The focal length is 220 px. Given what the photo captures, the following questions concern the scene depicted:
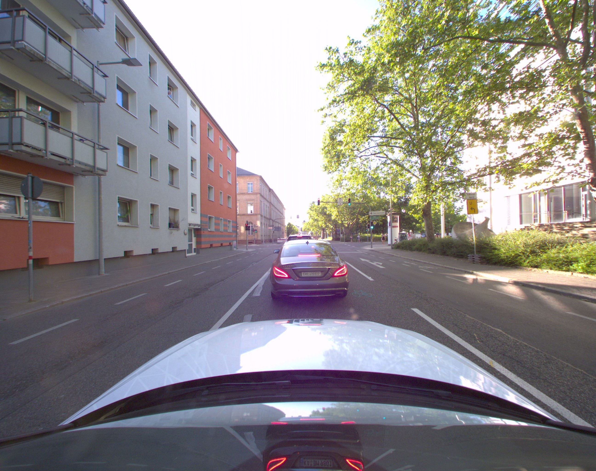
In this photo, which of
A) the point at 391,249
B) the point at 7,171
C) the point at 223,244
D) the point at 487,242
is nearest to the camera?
the point at 7,171

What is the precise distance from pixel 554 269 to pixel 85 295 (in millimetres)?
15124

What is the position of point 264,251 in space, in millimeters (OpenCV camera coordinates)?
(-4095, 1829, 24144)

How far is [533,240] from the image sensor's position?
9.36 metres

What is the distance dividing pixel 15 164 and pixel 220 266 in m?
7.72

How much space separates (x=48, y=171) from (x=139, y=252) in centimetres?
499

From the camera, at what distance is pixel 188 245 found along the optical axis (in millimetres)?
16386

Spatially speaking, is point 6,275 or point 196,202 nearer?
point 6,275

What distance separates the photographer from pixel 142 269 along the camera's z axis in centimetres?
1079

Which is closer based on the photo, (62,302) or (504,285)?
(62,302)

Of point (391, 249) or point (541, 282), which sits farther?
point (391, 249)

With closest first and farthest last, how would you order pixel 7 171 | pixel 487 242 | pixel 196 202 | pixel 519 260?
pixel 7 171
pixel 519 260
pixel 487 242
pixel 196 202

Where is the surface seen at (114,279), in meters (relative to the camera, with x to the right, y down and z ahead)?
(-7.10, 1.68, 8.45)

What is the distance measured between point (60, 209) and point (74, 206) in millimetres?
437

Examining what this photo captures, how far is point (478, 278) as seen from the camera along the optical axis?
7.87 metres

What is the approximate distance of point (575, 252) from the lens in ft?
24.1

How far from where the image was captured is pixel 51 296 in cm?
614

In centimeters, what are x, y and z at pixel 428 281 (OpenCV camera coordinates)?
(418, 153, 738)

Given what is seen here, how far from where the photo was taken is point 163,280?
839cm

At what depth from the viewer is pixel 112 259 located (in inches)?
397

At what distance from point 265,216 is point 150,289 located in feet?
144

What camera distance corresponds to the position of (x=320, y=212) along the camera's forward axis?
2633 inches

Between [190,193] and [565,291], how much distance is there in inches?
765
